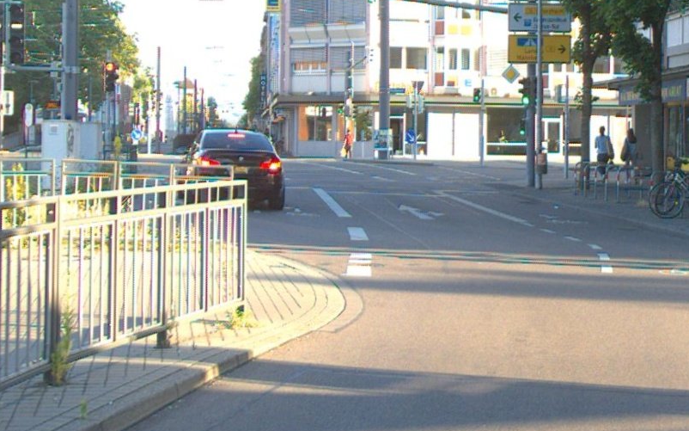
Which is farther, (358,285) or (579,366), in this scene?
(358,285)

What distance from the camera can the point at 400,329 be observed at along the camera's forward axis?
34.2 feet

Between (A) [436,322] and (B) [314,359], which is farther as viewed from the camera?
(A) [436,322]

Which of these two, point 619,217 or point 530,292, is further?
point 619,217

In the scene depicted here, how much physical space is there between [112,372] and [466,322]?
357cm

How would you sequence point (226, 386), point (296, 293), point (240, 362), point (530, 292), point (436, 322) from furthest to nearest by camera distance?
point (530, 292) > point (296, 293) > point (436, 322) > point (240, 362) > point (226, 386)

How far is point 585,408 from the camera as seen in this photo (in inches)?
299

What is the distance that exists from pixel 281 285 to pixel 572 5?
1014 inches

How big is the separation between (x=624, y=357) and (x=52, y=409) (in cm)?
397

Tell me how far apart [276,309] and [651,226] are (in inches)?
580

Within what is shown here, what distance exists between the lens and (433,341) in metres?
9.80

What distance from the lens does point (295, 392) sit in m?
7.92

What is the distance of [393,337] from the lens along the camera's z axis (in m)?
9.85

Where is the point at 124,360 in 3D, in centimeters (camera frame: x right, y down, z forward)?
(-127, 80, 829)

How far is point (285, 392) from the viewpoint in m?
7.95

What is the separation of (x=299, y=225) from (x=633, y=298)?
10867mm

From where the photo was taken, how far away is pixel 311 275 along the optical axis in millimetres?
14048

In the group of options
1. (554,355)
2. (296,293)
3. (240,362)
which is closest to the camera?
(240,362)

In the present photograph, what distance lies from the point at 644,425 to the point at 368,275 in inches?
280

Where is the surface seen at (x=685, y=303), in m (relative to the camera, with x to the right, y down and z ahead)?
(3.04, 0.75, 12.22)

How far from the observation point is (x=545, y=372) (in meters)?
8.62

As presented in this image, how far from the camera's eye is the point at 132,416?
22.9 feet

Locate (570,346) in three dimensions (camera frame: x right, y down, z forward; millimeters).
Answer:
(1588, 880, 9738)
